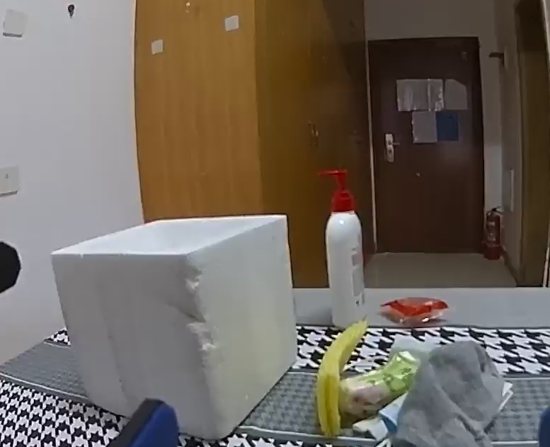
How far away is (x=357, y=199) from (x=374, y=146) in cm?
80.7

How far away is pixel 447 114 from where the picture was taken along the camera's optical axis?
3.66 m

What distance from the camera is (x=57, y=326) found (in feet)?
4.55

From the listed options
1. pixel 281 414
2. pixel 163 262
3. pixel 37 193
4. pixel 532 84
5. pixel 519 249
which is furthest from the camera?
pixel 519 249

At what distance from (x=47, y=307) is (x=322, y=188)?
1598 mm

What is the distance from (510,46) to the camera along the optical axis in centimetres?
277.4

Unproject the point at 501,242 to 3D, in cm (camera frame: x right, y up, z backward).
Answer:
(197.2, -13.4, -343.8)

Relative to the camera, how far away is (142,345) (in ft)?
1.14

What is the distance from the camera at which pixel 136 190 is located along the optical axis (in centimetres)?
185.0

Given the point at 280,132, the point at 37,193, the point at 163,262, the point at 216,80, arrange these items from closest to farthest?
the point at 163,262 → the point at 37,193 → the point at 216,80 → the point at 280,132

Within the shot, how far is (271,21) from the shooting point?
173.2 cm

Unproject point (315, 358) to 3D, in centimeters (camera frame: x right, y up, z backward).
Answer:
(4.3, -15.0, -46.7)

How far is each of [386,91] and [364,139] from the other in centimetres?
57.8

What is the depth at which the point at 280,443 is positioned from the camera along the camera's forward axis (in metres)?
0.32

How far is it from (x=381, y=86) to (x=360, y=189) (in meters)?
1.11

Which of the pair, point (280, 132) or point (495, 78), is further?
point (495, 78)

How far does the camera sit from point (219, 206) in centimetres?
175.1

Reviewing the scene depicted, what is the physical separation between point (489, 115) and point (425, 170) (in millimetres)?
800

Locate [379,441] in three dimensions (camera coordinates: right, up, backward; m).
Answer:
(0.078, -0.171, -0.303)

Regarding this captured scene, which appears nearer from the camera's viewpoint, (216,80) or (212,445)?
(212,445)

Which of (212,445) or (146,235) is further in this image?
(146,235)

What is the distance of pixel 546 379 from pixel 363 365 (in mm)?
194

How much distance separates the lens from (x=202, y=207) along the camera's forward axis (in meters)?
1.78
